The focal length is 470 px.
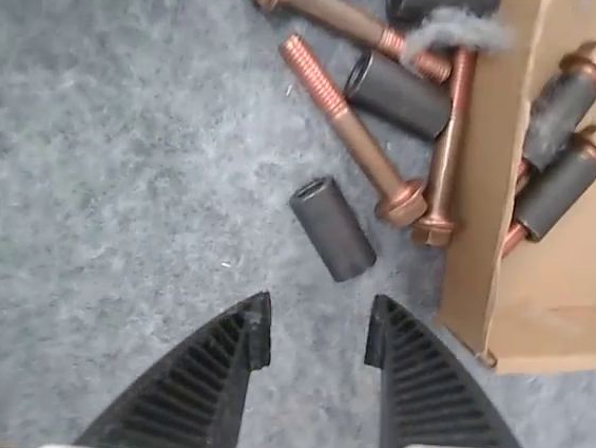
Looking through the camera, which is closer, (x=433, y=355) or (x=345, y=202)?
(x=433, y=355)

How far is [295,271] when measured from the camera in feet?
0.585

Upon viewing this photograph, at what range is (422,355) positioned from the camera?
4.11 inches

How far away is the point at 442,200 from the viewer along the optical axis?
0.178 m

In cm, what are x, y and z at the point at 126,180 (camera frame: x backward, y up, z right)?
(-16.2, 1.5, -5.7)

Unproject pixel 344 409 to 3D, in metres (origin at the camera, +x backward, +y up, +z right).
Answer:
(-0.191, -0.075, 0.019)

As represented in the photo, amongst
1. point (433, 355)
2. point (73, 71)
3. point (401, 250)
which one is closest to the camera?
point (433, 355)

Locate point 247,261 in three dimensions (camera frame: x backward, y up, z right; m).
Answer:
(-0.174, -0.014, -0.019)

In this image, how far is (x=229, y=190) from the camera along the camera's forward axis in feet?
0.556

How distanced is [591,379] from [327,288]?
0.137m

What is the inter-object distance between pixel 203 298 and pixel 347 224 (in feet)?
0.193

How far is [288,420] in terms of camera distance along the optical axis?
187 mm

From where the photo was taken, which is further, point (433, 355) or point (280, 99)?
point (280, 99)

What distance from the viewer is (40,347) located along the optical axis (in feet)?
0.540

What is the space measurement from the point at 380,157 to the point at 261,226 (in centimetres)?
5.0

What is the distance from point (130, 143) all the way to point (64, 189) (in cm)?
2.6

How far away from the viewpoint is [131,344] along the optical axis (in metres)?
0.171

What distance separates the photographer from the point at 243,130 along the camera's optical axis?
0.550 feet

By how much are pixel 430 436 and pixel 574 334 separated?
0.134m

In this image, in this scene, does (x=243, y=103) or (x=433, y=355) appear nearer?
(x=433, y=355)

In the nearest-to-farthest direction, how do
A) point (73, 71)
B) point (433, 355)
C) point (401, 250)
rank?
1. point (433, 355)
2. point (73, 71)
3. point (401, 250)

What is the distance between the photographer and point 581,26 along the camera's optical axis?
185 mm

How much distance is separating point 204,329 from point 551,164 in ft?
0.475
